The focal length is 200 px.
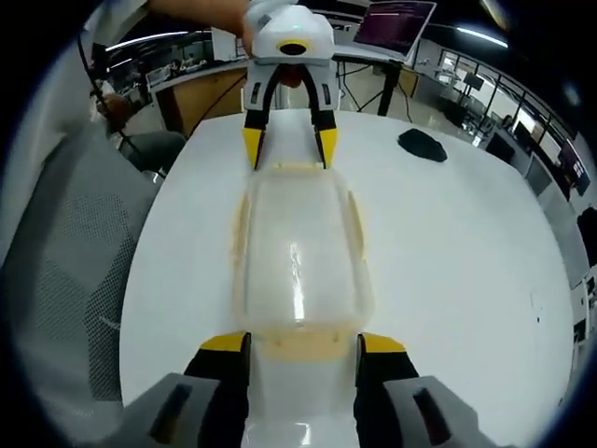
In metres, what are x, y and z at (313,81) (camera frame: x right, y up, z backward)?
(0.016, 0.173, -0.166)

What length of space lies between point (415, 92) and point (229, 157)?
5.041 meters

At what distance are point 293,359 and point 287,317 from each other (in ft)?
0.112

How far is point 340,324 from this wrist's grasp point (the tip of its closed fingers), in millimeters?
29

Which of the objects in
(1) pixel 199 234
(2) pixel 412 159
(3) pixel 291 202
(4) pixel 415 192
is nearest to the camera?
(1) pixel 199 234

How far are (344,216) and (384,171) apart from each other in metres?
0.112

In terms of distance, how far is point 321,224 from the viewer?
0.633ft

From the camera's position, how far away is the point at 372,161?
257mm

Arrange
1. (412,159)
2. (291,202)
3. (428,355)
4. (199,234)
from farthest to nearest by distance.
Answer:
(412,159) > (291,202) > (199,234) > (428,355)

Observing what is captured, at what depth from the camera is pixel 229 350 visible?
8.4cm

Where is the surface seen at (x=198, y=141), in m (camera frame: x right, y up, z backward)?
(-0.180, 0.171, -0.284)

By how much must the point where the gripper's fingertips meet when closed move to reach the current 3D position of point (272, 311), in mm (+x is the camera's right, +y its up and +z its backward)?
(-33, -3, -19)

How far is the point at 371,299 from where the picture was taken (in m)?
0.154

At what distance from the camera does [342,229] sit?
0.625 ft

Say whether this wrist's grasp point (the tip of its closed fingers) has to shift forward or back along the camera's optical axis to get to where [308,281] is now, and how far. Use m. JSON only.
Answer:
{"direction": "forward", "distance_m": 0.034}

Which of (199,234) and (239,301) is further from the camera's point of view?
(199,234)

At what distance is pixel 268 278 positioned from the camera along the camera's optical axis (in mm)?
162

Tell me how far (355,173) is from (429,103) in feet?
16.990

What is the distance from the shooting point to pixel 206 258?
169mm

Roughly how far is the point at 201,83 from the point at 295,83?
5.065ft

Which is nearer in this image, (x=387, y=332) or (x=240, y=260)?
(x=387, y=332)

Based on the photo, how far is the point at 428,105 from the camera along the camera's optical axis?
3.212 meters

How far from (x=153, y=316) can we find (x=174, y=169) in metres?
0.215

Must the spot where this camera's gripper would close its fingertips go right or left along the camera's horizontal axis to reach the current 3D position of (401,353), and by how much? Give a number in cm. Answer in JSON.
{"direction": "right", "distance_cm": 3.7}

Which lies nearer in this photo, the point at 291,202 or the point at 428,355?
the point at 428,355

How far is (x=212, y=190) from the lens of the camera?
215 mm

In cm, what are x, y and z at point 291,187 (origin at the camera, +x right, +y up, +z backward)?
(-0.9, 5.8, -22.0)
